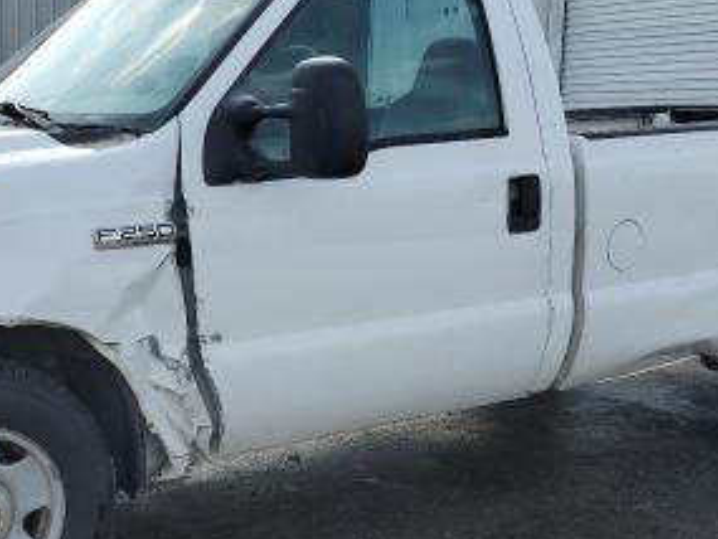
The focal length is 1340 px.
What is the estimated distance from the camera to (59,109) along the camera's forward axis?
4.35 m

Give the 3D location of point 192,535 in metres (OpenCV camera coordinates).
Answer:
(-0.62, 1.00, 4.95)

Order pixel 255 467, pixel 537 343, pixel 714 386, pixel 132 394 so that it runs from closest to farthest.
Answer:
pixel 132 394
pixel 537 343
pixel 255 467
pixel 714 386

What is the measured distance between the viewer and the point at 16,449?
3711mm

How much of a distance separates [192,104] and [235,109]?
0.13 m

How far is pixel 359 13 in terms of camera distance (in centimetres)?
451

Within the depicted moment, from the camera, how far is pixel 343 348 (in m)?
4.29

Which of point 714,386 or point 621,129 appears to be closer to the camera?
point 621,129

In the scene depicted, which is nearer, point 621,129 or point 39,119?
point 39,119

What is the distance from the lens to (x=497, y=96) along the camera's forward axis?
15.6 ft

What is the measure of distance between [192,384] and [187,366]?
6 centimetres

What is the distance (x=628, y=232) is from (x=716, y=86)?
769cm

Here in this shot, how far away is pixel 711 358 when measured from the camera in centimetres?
574

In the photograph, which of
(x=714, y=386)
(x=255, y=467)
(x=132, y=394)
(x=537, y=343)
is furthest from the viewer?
(x=714, y=386)

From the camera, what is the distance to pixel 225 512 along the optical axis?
17.1 ft

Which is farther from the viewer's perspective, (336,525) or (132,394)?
(336,525)

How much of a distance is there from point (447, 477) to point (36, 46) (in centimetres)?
246

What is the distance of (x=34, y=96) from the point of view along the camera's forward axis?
14.9 ft

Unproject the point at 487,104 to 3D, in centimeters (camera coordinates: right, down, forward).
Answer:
(44, -57, 474)

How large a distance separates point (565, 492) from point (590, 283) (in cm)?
105

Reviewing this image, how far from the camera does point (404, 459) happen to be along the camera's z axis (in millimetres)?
6007

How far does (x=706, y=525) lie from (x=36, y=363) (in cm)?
268

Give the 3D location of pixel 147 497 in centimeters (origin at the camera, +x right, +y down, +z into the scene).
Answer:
(-88, 95, 546)
